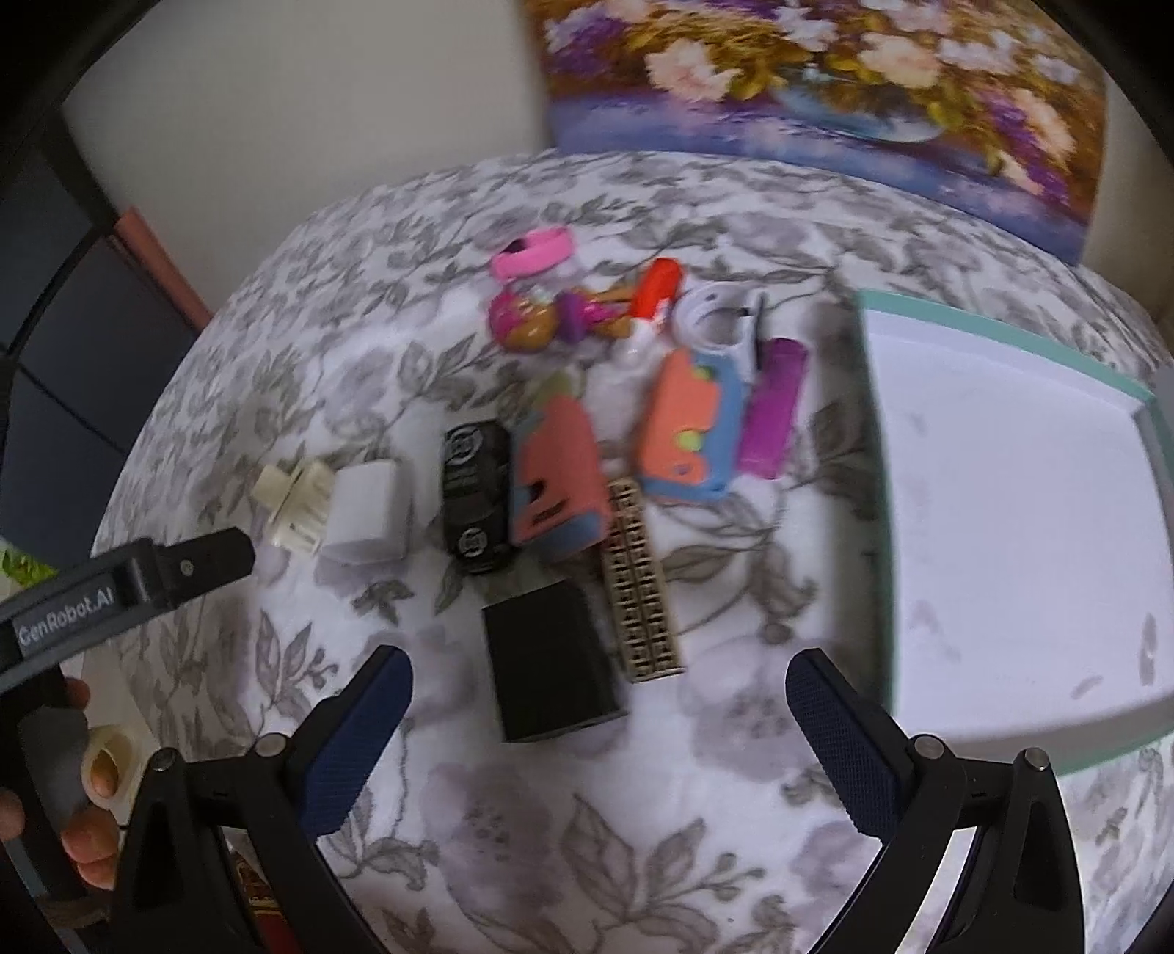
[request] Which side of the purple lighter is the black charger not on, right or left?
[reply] right
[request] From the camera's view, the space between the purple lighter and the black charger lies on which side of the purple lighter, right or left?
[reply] left
